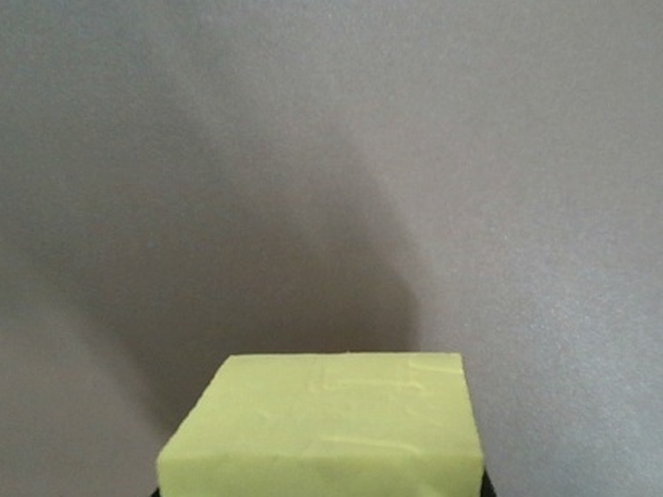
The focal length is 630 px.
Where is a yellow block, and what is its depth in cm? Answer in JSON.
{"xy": [321, 475], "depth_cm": 11.7}
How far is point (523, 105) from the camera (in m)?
0.18
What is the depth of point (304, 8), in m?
0.18
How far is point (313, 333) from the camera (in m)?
0.20
